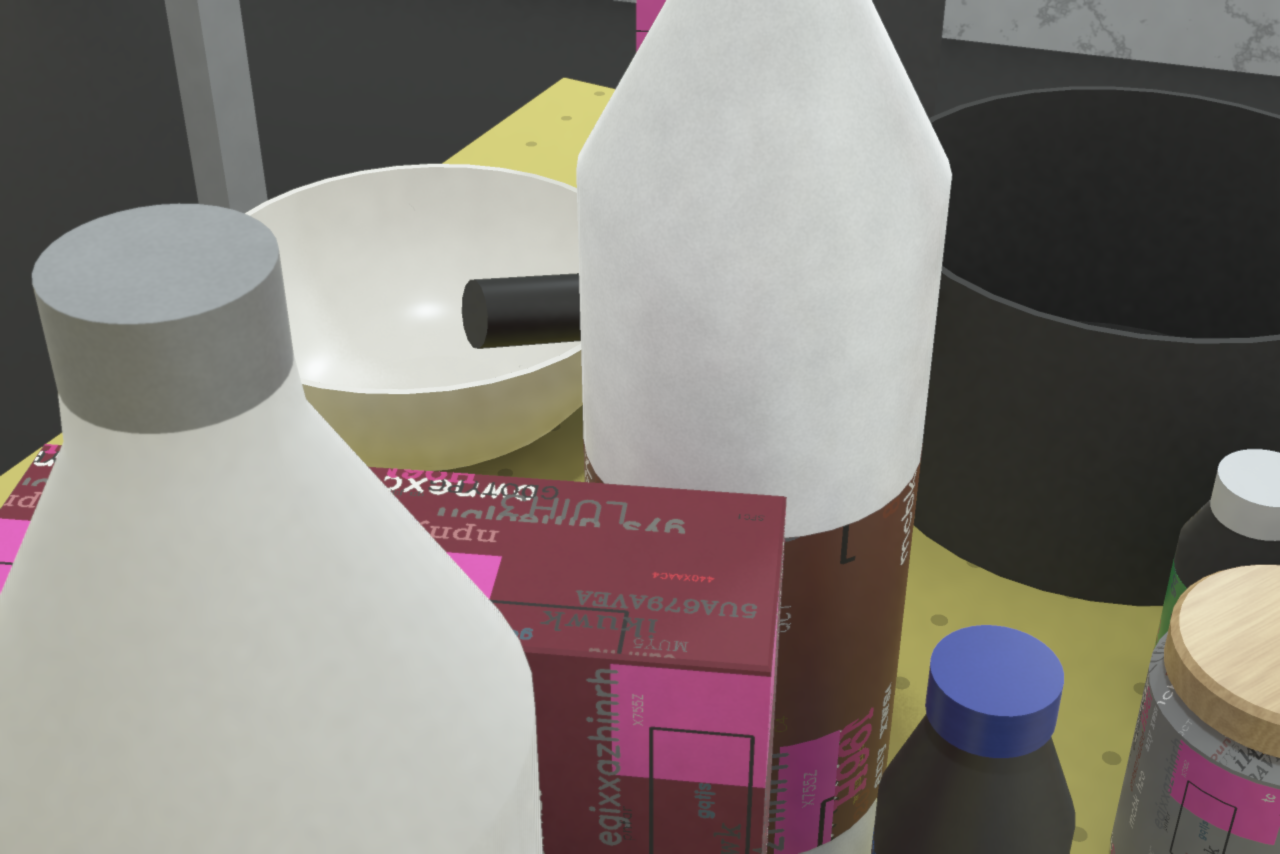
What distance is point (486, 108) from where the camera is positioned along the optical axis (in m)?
2.974

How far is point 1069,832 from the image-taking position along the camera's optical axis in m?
0.411

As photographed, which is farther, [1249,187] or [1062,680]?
[1249,187]

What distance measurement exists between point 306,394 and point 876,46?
0.312m

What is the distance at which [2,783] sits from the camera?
233mm

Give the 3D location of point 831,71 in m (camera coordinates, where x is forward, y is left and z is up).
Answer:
(0.372, -0.041, 0.076)

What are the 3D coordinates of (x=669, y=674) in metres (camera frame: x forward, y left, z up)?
(0.331, -0.006, -0.047)

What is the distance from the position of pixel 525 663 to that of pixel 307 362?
0.494 metres

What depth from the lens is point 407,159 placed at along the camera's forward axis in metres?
2.817

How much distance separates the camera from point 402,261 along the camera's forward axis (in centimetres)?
77.7

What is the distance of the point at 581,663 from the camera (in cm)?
33.2

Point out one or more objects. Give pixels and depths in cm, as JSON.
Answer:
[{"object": "pot", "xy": [1052, 399], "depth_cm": 59.3}]

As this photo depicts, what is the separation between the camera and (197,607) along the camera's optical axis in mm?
221

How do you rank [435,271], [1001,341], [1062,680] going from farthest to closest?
[435,271] > [1001,341] > [1062,680]

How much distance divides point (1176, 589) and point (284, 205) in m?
0.402

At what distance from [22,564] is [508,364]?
52.4cm

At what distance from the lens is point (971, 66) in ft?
10.202

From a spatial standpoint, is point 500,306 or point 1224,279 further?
point 1224,279
